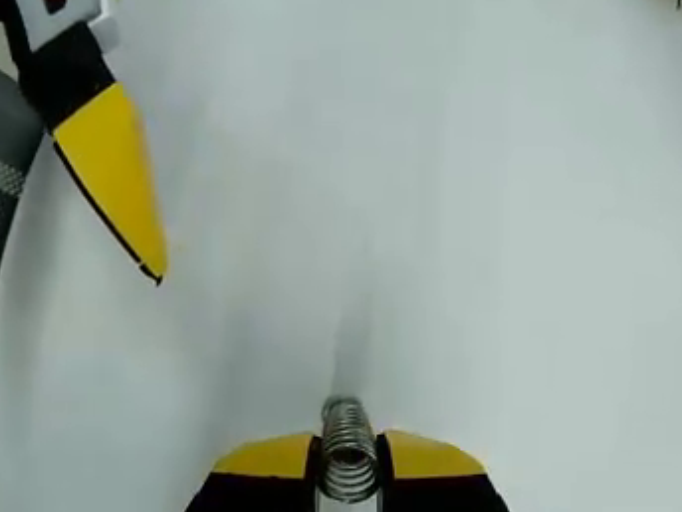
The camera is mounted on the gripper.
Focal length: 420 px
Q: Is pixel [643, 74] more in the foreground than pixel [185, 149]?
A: No
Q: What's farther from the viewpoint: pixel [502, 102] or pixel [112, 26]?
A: pixel [502, 102]
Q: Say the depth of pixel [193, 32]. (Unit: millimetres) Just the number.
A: 207
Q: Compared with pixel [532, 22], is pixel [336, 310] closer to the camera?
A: Yes
